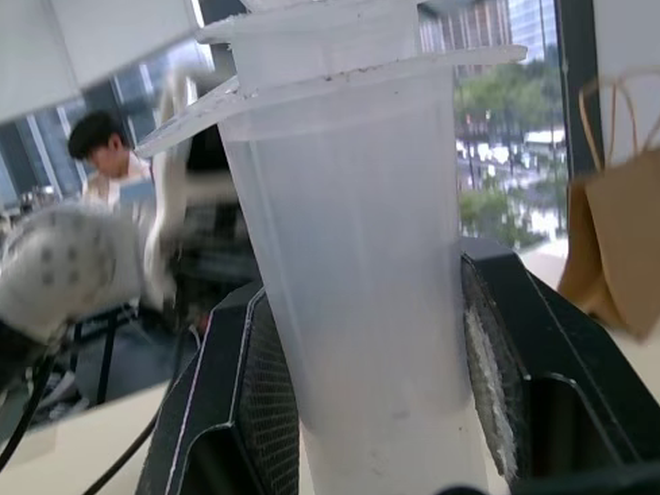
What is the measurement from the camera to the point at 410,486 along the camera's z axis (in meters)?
0.09

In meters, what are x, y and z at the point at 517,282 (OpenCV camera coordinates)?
(0.027, 0.005, 0.076)

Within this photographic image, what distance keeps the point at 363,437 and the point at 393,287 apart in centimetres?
2.8

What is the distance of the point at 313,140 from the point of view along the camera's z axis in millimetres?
72

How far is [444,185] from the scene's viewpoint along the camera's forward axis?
7.9cm

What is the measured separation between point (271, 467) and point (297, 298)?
0.02 meters

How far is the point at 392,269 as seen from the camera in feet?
0.26

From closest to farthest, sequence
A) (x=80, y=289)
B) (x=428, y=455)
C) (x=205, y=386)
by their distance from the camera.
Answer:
(x=205, y=386)
(x=428, y=455)
(x=80, y=289)

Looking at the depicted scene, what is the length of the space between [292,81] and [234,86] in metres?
0.01

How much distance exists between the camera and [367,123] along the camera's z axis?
0.235 feet

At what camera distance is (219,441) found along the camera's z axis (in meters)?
0.06

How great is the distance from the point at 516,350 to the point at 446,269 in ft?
0.07

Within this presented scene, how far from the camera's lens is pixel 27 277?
26.9 centimetres

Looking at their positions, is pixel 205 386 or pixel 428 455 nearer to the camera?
pixel 205 386

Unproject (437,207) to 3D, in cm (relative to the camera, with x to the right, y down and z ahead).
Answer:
(1.6, -0.6, 7.9)

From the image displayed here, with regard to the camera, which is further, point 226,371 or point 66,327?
point 66,327

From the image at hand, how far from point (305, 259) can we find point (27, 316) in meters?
0.25

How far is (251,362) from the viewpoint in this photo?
0.235 feet

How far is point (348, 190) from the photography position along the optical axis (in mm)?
74

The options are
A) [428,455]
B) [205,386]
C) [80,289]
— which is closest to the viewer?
[205,386]

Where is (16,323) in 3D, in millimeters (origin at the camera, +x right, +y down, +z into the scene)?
(-164, 40, 273)

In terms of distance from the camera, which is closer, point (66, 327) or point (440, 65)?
point (440, 65)

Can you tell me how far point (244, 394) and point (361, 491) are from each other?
0.04 m
